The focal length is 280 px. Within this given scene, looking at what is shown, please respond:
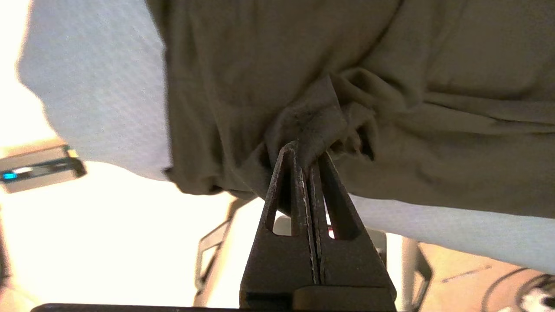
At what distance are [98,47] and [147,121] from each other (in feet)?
0.218

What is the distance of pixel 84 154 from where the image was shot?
0.266 meters

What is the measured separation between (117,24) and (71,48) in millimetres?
44

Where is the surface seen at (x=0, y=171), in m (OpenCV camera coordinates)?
(-0.765, 0.031, 0.771)

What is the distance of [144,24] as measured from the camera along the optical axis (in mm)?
211

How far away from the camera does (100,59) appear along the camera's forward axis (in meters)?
0.221

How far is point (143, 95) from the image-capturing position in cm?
23.0

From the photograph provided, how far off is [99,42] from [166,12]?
0.067 meters

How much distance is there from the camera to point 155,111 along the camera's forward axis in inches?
9.24

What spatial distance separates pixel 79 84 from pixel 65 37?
0.036 m

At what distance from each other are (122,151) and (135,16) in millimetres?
116

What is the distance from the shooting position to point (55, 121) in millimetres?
245

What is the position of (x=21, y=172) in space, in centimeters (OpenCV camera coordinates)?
(-71.2, 3.5, 77.5)

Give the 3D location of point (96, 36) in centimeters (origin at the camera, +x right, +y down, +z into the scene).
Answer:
(-14.0, -9.6, 21.5)

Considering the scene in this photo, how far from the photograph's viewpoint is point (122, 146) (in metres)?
0.255

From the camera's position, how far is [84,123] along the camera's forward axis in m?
0.244

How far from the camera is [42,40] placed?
0.724ft

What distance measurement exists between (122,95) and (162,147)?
0.053 m
